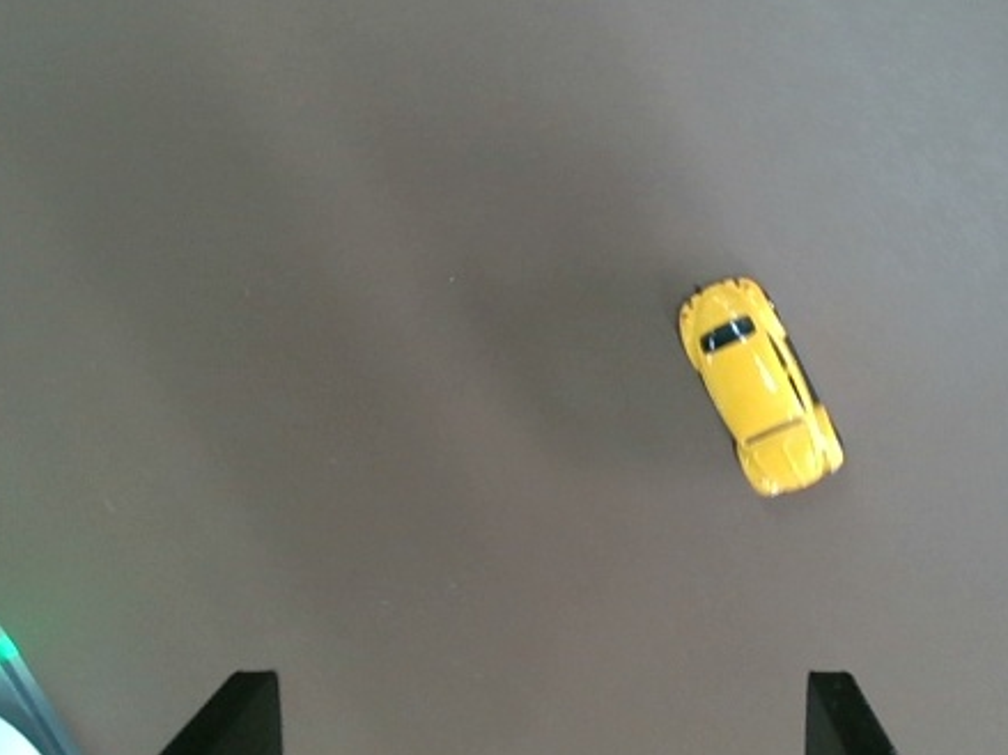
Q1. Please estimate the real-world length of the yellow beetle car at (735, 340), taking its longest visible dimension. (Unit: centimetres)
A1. 10.6 cm

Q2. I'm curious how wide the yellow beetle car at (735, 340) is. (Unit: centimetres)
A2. 4.4 cm

